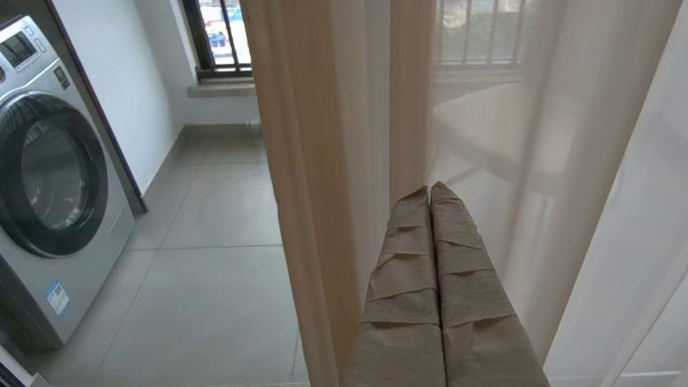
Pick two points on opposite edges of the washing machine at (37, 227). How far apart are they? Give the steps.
Physical size ≈ 96.1 cm
Endpoints: (37, 26), (37, 349)
Size in the image = 349 − 26 = 323 px
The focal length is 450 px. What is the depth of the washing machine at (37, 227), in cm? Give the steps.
Depth = focal length × physical size ÷ size in the image = 450 × 96.1 ÷ 323 = 133.9 cm
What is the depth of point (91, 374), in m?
1.355
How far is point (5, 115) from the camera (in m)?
1.140
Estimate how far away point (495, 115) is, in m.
0.529
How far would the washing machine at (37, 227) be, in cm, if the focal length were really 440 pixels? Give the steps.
Depth = focal length × physical size ÷ size in the image = 440 × 96.1 ÷ 323 = 130.9 cm
